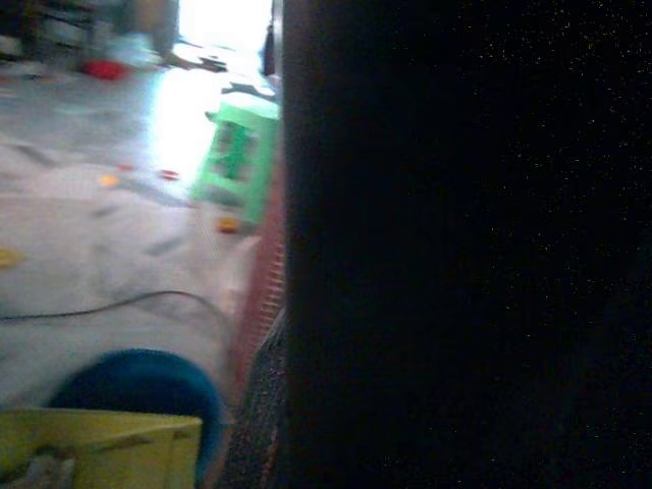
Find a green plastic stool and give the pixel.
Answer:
(236,152)

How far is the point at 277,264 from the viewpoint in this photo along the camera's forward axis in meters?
0.808

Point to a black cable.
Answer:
(113,306)

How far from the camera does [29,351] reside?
0.940 meters
